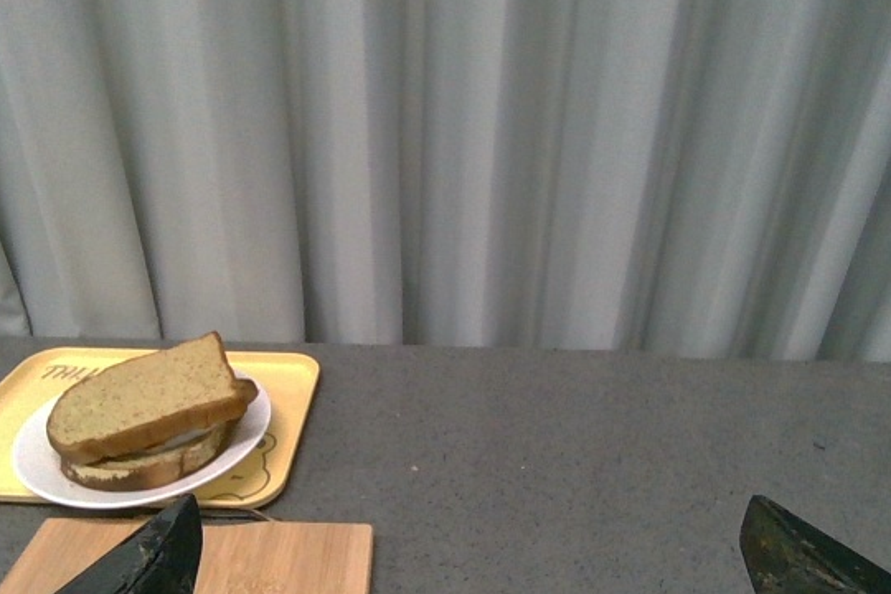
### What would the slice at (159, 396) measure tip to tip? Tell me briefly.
End to end, the slice at (159, 396) spans about 5.7 inches.

